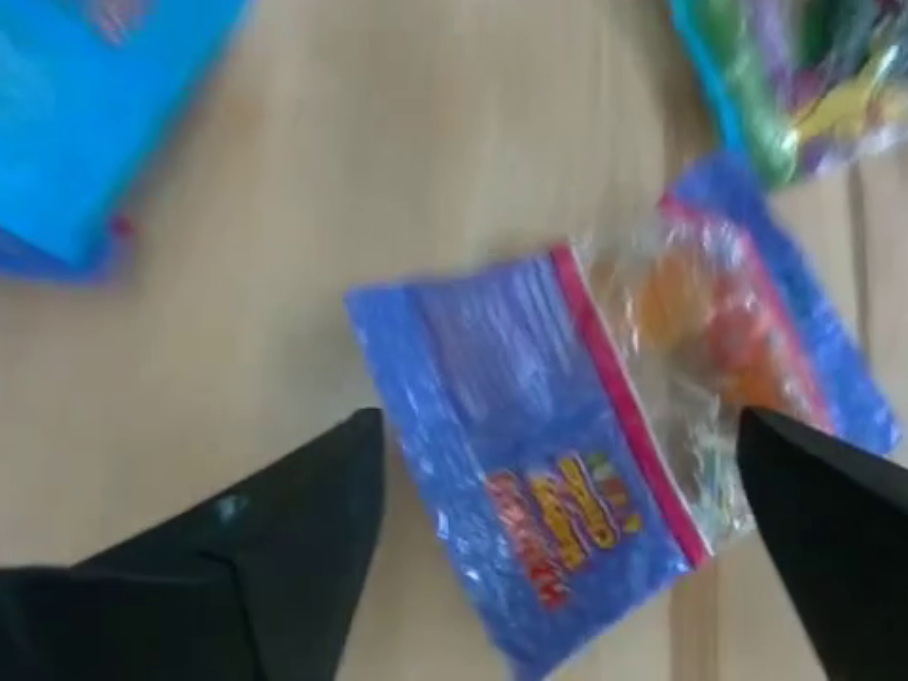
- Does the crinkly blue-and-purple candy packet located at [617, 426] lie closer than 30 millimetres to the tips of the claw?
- Yes
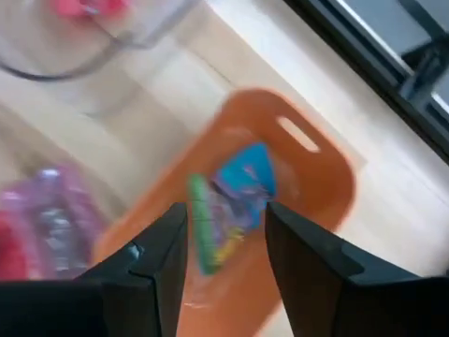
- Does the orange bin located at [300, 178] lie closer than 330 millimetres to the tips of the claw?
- Yes
